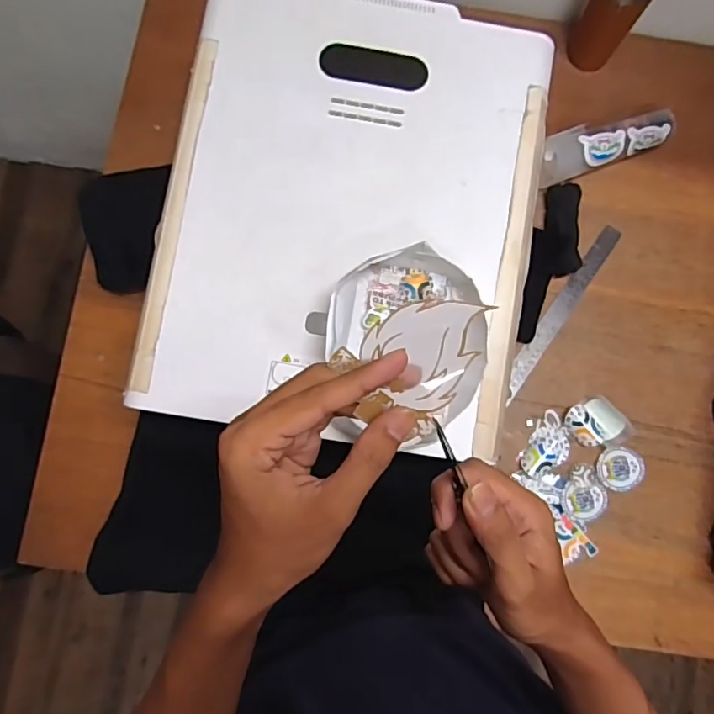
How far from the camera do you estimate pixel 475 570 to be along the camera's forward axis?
0.32 m

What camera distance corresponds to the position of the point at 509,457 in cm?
72.0

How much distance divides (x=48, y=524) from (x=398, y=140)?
64.1cm

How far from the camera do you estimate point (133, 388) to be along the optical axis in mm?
569

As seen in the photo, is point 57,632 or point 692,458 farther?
point 57,632

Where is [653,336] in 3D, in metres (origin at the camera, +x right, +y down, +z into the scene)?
(0.423, -0.026, 0.756)

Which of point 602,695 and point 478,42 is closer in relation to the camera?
point 602,695

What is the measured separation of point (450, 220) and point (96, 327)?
487mm

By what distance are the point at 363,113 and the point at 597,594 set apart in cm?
67.2

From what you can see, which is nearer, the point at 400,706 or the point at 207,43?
the point at 400,706

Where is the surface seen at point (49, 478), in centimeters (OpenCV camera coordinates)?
(-39.8, 16.0, 69.4)

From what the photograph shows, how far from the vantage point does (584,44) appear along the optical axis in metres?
0.82

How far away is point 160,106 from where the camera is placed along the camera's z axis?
832 mm

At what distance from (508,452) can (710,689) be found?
1.27 meters

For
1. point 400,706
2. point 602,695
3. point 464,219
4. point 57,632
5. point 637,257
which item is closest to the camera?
point 602,695

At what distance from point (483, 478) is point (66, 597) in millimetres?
1508

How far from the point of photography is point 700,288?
0.77 meters

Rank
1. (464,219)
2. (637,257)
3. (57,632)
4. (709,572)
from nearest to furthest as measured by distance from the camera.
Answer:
(464,219)
(709,572)
(637,257)
(57,632)

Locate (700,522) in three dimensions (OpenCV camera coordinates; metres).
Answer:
(0.470, 0.228, 0.699)

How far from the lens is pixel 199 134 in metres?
0.62

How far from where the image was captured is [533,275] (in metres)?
0.77

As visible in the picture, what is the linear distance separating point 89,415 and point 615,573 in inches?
28.90

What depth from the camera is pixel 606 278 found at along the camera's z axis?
0.77 meters
